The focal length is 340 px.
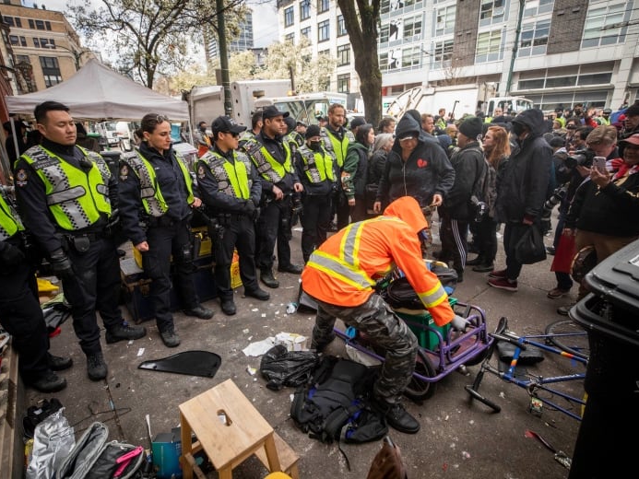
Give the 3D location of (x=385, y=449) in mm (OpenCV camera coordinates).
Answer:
(275, 874, 1409)

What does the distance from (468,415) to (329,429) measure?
3.83ft

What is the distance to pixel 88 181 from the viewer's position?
2914mm

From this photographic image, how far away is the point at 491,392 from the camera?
296 cm

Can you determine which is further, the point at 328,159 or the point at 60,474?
the point at 328,159

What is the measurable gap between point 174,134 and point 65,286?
54.0 feet

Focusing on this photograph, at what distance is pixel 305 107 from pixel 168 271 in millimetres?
10677

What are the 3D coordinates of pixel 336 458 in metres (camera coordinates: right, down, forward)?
(0.11, 1.53, 2.36)

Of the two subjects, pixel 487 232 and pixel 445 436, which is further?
pixel 487 232

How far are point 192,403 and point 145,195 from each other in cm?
217

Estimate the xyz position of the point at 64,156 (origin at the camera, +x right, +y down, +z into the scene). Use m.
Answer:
(-2.20, -0.72, 2.82)

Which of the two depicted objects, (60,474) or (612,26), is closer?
(60,474)

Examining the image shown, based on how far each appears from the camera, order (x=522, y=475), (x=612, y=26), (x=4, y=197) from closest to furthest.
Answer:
(x=522, y=475)
(x=4, y=197)
(x=612, y=26)

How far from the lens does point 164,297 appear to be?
3.60m

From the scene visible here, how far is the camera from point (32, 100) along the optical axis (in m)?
6.10

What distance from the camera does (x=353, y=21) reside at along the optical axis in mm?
7705

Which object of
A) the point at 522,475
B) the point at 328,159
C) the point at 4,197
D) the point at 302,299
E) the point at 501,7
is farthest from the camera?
the point at 501,7

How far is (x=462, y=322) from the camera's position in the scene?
256cm

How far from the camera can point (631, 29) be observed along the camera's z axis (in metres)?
24.8

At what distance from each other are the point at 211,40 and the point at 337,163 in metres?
16.3

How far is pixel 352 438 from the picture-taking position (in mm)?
2417

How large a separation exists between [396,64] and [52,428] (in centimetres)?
4334

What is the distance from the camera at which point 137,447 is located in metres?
2.13
